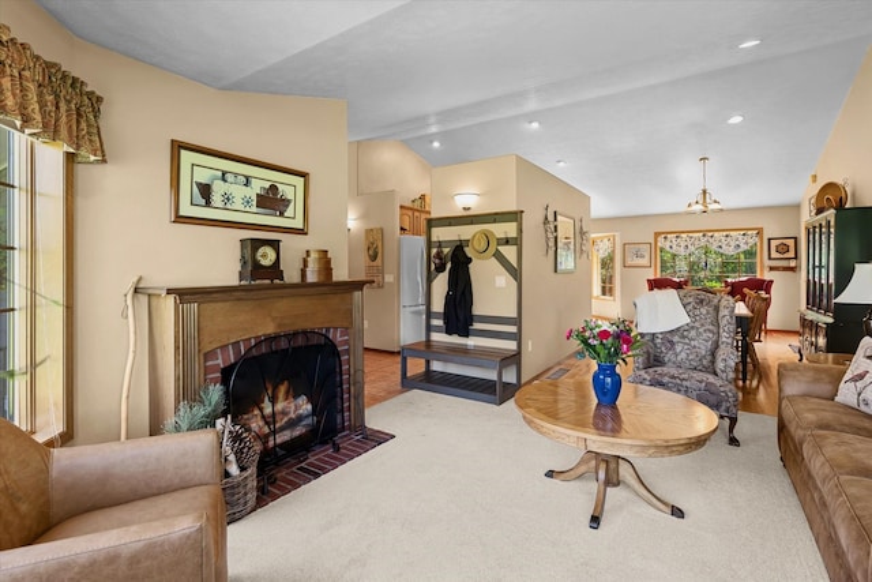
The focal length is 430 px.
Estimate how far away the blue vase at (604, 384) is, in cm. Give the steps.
Opposite edges: (606, 362), (606, 406)
Actual size ~ 24.2 cm
Size in pixels = 406 - 362 = 44 px
Distance = focal length * actual size / size in pixels = 430 * 24.2 / 44 = 236.5 cm
